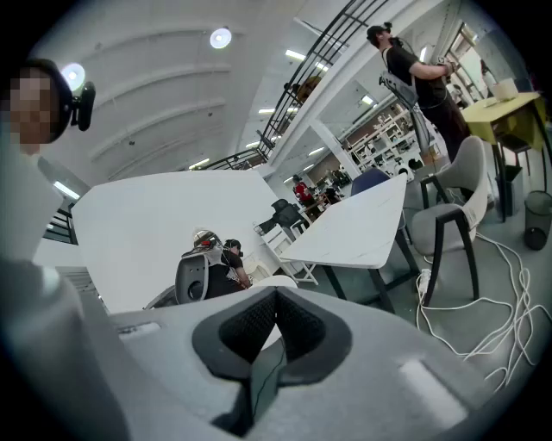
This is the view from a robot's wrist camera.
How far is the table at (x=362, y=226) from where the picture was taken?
Looks like 1.6 feet.
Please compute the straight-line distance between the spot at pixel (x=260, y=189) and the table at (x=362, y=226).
About 7.8 feet apart.
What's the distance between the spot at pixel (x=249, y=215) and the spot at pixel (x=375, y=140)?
That's roughly 10.6 feet.
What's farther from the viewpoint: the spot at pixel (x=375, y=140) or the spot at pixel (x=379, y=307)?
The spot at pixel (x=375, y=140) lies farther out.
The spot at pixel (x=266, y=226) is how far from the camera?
The camera is 6.7 feet from the spot at pixel (x=266, y=226).
